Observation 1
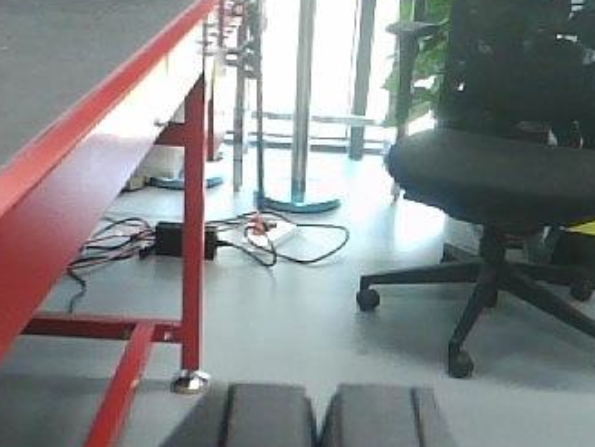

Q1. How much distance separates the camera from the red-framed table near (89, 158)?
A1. I'd estimate 0.81 m.

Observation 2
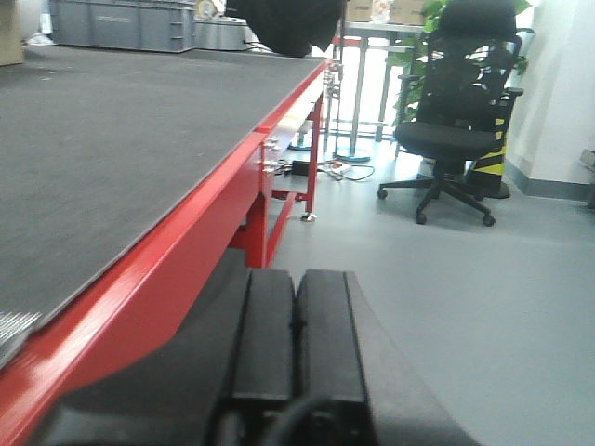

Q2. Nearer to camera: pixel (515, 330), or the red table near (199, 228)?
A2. Closer: the red table near (199, 228)

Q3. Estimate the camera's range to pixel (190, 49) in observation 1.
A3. I'd estimate 1.40 m.

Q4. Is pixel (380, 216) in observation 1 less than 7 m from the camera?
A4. Yes

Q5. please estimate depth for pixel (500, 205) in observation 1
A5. Looks like 1.80 m.

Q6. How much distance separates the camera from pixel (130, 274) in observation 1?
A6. The depth is 2.36 m.

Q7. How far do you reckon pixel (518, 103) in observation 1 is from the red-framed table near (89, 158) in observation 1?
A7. Looks like 1.57 m.

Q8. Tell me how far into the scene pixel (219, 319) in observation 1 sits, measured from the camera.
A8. About 2.13 m from the camera.

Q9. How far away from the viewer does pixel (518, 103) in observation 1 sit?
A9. It's roughly 2.18 m from the lens.

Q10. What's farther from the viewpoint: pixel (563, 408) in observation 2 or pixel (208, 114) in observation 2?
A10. It's pixel (563, 408) in observation 2.

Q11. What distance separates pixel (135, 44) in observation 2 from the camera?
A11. I'd say 2.09 m.

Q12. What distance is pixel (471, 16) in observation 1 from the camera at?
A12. It's 2.21 m away.

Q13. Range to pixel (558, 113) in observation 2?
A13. 2.74 m or so.

